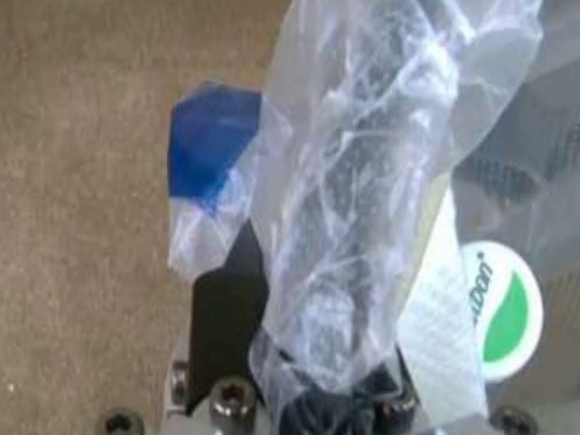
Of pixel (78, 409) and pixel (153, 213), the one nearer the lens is pixel (78, 409).
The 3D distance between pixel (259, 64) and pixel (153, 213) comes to 249 millimeters.
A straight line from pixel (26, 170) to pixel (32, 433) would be 217 millimeters long.
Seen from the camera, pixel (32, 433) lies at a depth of 468 millimeters.
